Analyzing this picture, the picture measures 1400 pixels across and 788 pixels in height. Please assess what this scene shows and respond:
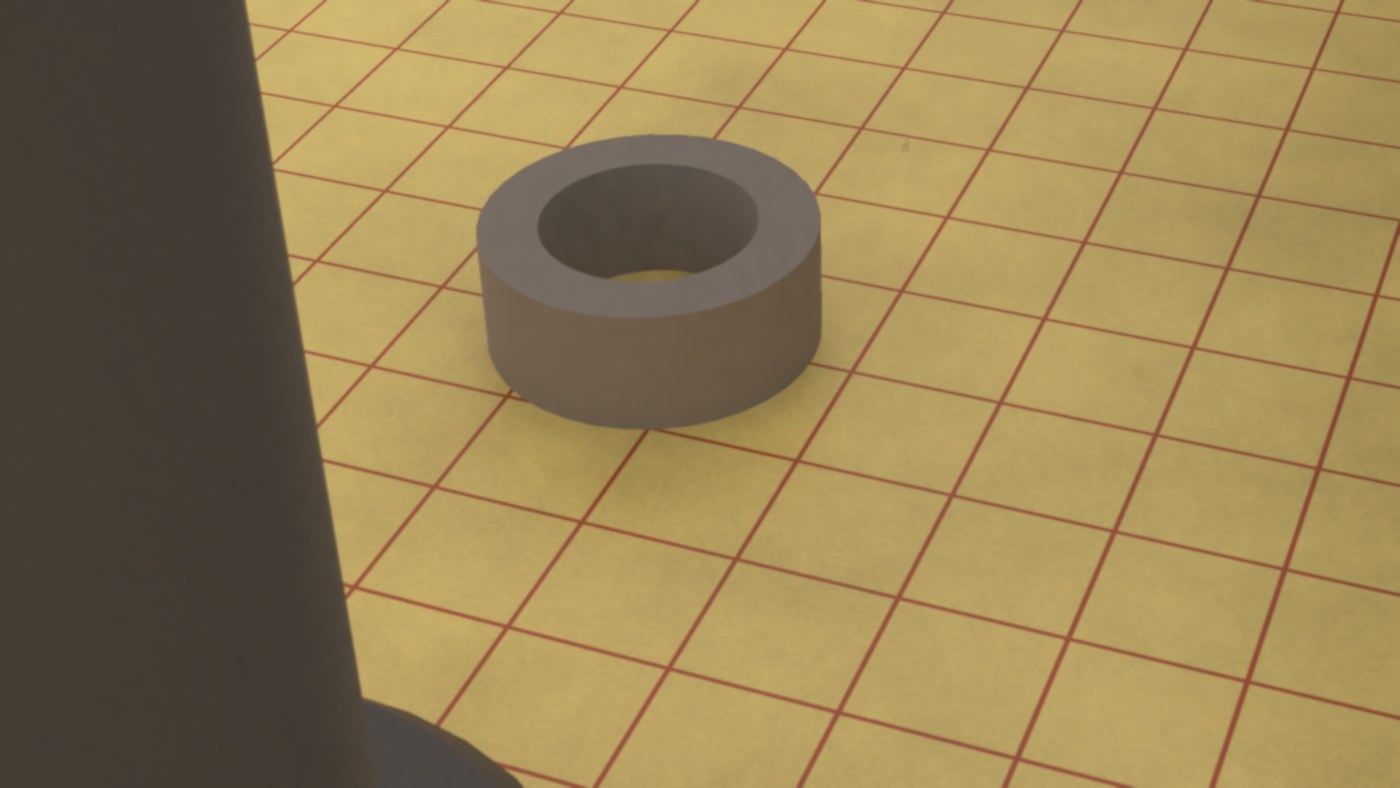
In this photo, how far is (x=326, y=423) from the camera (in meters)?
0.336

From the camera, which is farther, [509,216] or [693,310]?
[509,216]

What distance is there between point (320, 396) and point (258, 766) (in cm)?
16.9

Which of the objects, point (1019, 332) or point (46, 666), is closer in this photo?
point (46, 666)

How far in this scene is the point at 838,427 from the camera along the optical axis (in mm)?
330

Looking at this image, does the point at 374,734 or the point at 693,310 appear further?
the point at 693,310

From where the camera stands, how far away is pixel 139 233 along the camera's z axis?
147 millimetres

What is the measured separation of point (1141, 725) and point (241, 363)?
153 millimetres

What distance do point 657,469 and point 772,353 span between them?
0.079 feet

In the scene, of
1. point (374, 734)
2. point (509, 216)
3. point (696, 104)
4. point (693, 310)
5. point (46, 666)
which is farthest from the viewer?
point (696, 104)

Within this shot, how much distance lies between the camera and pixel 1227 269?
0.359m

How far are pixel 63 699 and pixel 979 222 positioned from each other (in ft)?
0.768

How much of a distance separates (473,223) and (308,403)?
20.5 centimetres

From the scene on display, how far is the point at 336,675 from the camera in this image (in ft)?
0.609

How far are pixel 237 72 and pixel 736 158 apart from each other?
0.662 feet

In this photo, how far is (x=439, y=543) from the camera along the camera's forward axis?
313 mm

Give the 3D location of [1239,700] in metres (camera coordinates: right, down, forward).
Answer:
(0.065, 0.037, 0.283)

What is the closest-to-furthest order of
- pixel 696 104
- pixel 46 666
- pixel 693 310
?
pixel 46 666 → pixel 693 310 → pixel 696 104

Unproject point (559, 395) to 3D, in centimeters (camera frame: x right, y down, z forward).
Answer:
(-2.0, 0.0, 33.3)

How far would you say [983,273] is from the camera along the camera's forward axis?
1.182 feet

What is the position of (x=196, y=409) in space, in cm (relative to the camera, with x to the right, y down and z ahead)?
(-3.3, 0.1, 15.7)

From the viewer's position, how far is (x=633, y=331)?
1.056 ft

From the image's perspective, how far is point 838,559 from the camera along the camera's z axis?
30.7 centimetres
